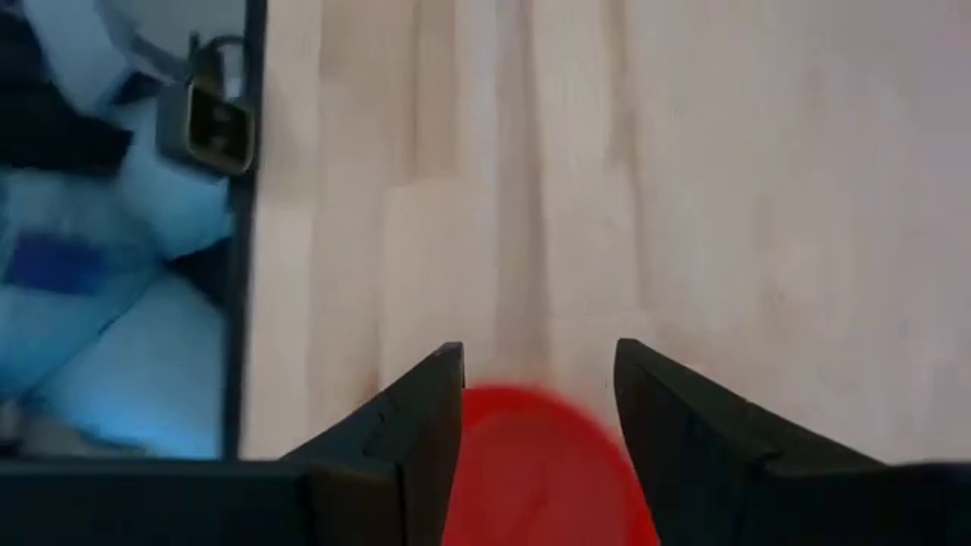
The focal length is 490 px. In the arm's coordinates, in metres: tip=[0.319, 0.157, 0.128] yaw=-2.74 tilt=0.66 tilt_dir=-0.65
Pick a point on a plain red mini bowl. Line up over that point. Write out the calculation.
Plain red mini bowl: pixel (543, 487)
Going straight down, the gripper lands at: (610, 368)
Offset right in the picture ≈ -0.033 m
Offset up in the picture ≈ -0.054 m
Picture right, in the arm's axes = (cos(yaw), sin(yaw)) = (cos(-2.74), sin(-2.74)) = (-0.920, -0.391)
Picture up, in the arm's axes = (-sin(yaw), cos(yaw)) = (0.391, -0.920)
Move = offset right × picture right + offset up × picture up = -0.033 × (-0.920, -0.391) + (-0.054) × (0.391, -0.920) = (0.009, 0.063) m
Goal = tip + move = (0.319, 0.157) + (0.009, 0.063) = (0.328, 0.220) m
Length of the move = √(0.009² + 0.063²) = 0.064 m
Lined up to begin with (within 0.02 m)? 0.064 ≥ 0.02, so no
